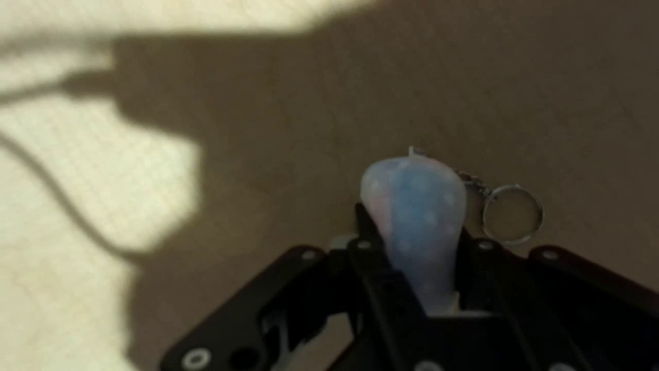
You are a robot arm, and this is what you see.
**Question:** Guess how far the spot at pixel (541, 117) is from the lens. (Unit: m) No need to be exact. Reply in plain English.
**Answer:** The spot at pixel (541, 117) has a depth from the camera of 0.17 m.

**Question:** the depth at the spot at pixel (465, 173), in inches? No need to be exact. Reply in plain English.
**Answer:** The estimated depth of the spot at pixel (465, 173) from the camera is 7 in.

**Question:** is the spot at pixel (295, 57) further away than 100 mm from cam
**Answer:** yes

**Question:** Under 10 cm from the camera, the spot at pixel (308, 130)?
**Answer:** no

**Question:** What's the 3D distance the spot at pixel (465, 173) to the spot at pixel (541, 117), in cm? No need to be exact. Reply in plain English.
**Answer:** The estimated distance from the spot at pixel (541, 117) to the spot at pixel (465, 173) is 4 cm.

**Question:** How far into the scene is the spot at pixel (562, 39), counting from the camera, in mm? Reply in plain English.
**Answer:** The distance between the lens and the spot at pixel (562, 39) is 163 mm.

